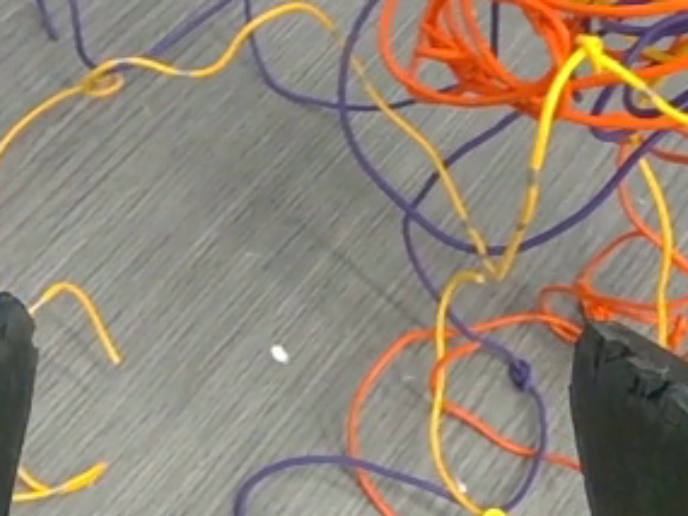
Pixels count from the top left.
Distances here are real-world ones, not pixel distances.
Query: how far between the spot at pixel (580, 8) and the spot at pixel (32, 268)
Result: 17.1 centimeters
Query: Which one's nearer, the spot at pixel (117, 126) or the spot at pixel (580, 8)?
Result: the spot at pixel (580, 8)
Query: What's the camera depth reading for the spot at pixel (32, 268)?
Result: 28.2 centimeters
